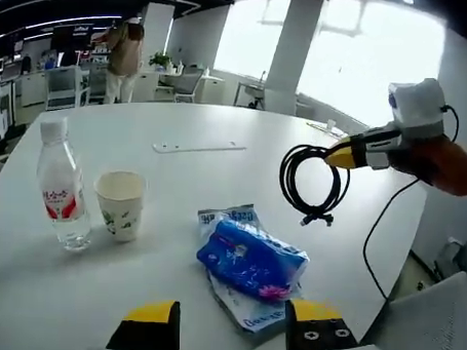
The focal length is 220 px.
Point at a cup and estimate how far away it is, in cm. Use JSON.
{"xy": [120, 189], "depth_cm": 27.8}
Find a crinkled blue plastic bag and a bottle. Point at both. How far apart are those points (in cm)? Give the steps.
Crinkled blue plastic bag: at (255, 263), depth: about 27.9 cm
Bottle: at (59, 170), depth: about 17.1 cm
Gap in the image plane: about 24.1 cm
Depth gap = 27.9 - 17.1 = 10.8 cm
Distance = sqrt(gap in the image plane^2 + depth gap^2) = sqrt(24.1^2 + 10.8^2) = 26.4 cm
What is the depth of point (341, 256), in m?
0.367
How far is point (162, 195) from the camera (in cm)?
38.3
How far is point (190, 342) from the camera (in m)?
0.195
